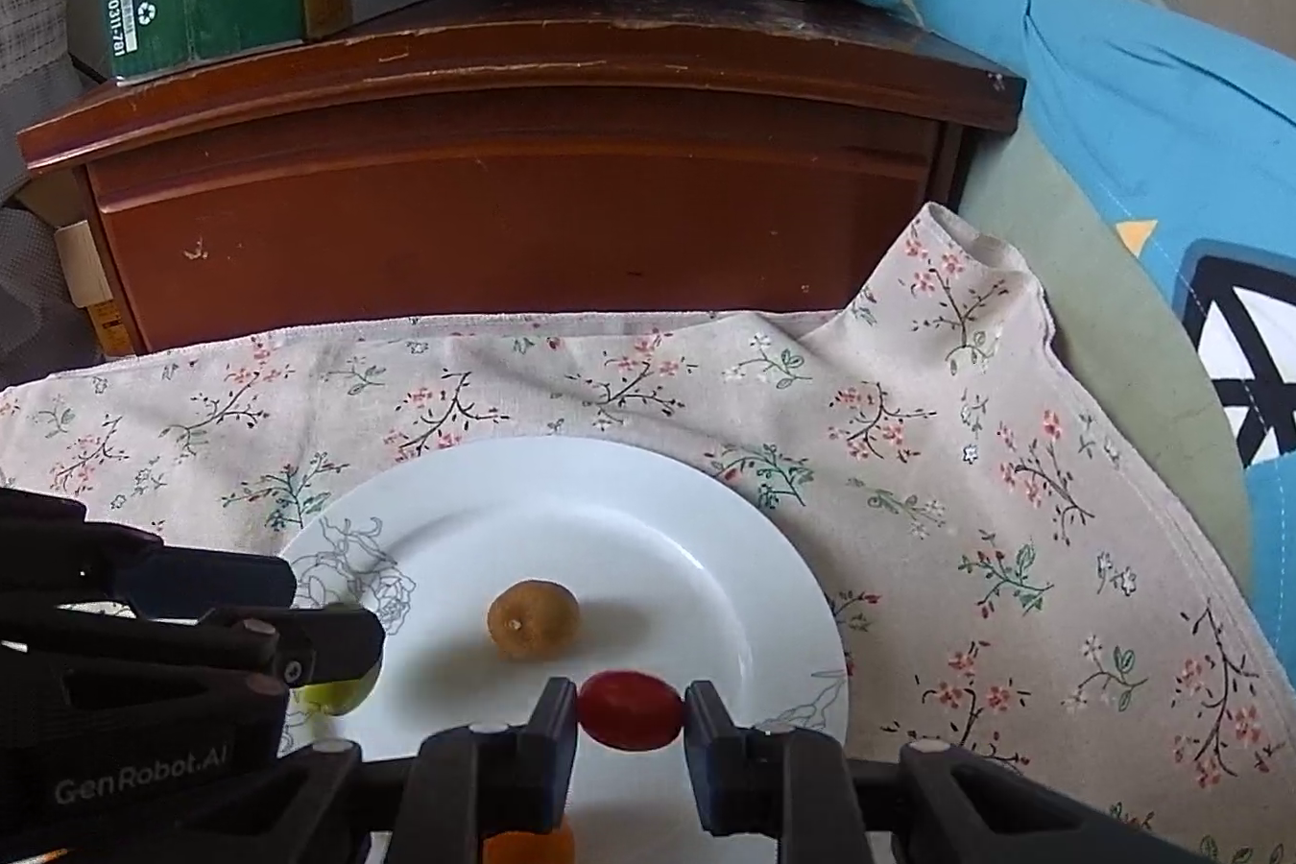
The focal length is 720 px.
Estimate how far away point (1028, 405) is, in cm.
24.1
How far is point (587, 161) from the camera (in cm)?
29.2
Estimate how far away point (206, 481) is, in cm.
28.7
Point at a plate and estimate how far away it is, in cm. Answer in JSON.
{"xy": [685, 582], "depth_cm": 25.7}
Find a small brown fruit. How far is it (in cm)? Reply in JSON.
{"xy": [531, 621], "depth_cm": 22.1}
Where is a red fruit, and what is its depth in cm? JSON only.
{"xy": [622, 708], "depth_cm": 13.5}
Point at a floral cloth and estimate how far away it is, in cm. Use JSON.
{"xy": [1032, 609], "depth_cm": 25.1}
